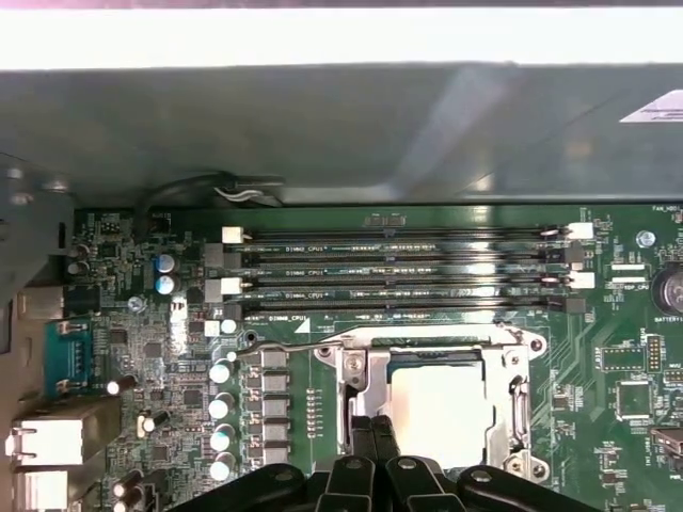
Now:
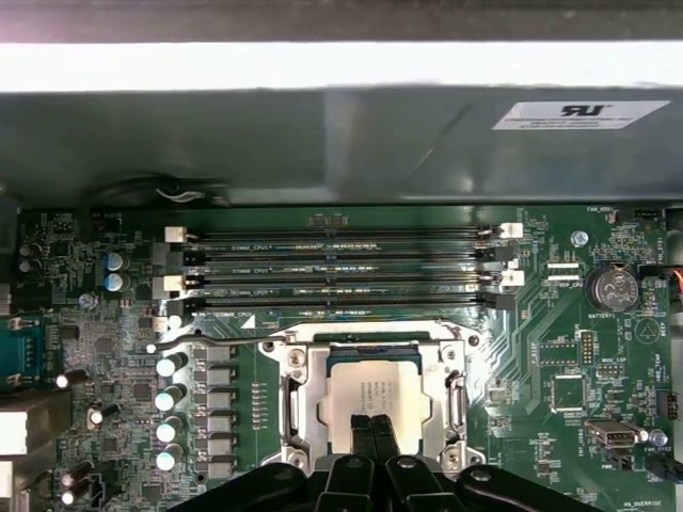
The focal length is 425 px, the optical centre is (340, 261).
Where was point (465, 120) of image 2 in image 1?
[598, 111]
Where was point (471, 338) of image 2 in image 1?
[533, 343]
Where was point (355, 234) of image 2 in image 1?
[414, 234]
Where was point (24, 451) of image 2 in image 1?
[79, 461]
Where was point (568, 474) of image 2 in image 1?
[635, 484]
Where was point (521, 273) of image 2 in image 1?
[588, 275]
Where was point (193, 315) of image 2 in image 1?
[246, 319]
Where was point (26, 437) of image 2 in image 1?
[81, 447]
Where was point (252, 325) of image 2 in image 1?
[307, 330]
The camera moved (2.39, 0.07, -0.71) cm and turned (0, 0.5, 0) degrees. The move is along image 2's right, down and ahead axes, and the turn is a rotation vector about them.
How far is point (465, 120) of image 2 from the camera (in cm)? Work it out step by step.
Same point in image 1: (598, 111)
Lens distortion: small
With the camera's turn undone = (598, 111) rotated by (0, -0.5, 0) degrees = (593, 112)
Shift in x = 593 - 465 = 128 px
Pixels from centre = 593 - 340 = 253 px
Depth = (focal length · move right - pixels from centre · move ahead) / shift = (425 · 2.39 - 253 · (-0.71)) / 128 = (1015.75 - (-179.63)) / 128 = 1195.38 / 128 = 9.3 cm
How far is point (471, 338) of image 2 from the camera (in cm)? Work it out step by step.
Same point in image 1: (533, 343)
Lens distortion: small
With the camera's turn undone = (533, 343) rotated by (0, -0.5, 0) degrees = (529, 343)
Shift in x = 529 - 471 = 58 px
Pixels from centre = 529 - 340 = 189 px
Depth = (focal length · move right - pixels from centre · move ahead) / shift = (425 · 2.39 - 189 · (-0.71)) / 58 = (1015.75 - (-134.19)) / 58 = 1149.94 / 58 = 19.8 cm
